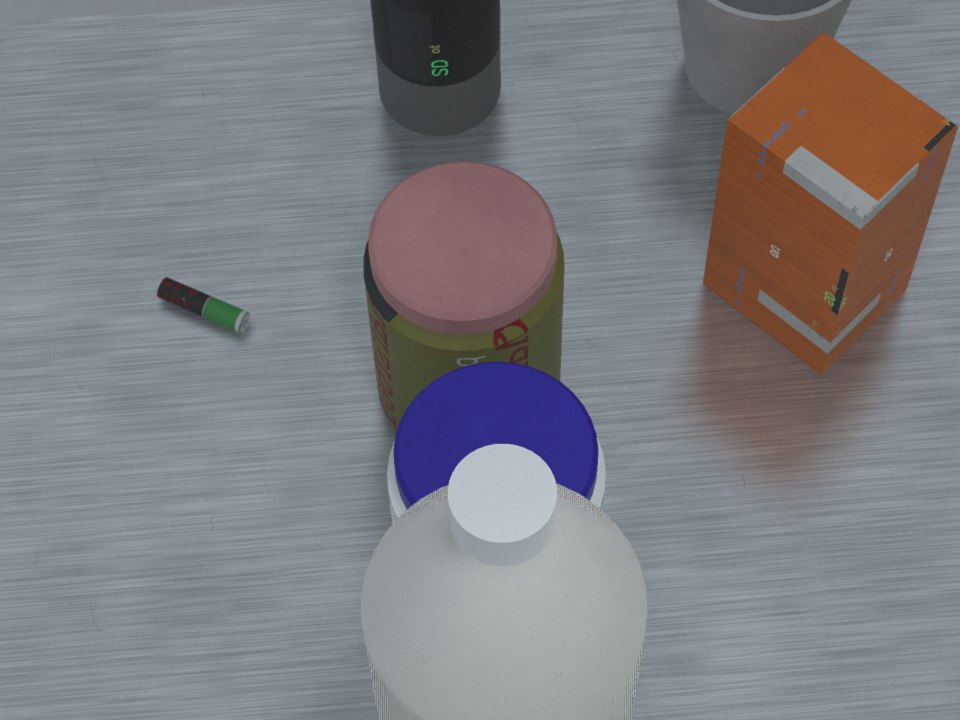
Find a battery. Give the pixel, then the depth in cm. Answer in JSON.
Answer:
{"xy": [203, 305], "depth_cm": 95.0}

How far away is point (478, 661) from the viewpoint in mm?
599

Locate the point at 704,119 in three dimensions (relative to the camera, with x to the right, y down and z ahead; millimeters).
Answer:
(109, -117, 1008)

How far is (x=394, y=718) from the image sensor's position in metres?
0.648

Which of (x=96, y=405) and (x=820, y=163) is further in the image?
(x=96, y=405)

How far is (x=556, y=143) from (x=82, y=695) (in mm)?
345

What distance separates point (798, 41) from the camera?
943 millimetres

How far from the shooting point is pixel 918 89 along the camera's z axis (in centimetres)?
101.5

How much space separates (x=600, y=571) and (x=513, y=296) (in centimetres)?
22.5

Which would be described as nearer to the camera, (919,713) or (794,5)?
(919,713)

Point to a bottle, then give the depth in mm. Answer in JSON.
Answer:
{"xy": [504, 601], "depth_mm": 586}

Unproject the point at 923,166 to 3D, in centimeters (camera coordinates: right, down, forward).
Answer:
(18.0, -7.9, 84.4)

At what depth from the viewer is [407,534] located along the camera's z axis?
622 millimetres

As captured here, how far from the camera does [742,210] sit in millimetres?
890

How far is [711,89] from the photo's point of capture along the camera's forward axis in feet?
3.273

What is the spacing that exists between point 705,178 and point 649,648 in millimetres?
241

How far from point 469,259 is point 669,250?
0.573ft

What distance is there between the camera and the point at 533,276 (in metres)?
0.820

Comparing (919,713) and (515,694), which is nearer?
(515,694)
